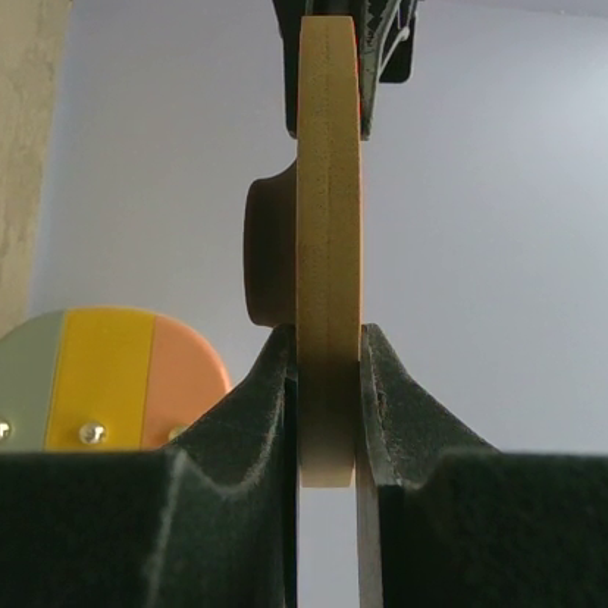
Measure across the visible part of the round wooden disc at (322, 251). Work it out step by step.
True size ≈ 1.1 cm
Opposite edges: (297, 251), (360, 251)
Size in the image = 360 - 297 = 63 px
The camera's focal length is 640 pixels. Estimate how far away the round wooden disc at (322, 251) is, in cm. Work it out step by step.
Depth = focal length × true size / size in the image = 640 × 1.1 / 63 = 11.2 cm
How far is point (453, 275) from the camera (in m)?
0.822
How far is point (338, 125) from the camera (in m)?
0.115
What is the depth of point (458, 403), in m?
0.780
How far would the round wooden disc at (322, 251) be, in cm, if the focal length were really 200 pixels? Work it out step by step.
Depth = focal length × true size / size in the image = 200 × 1.1 / 63 = 3.5 cm
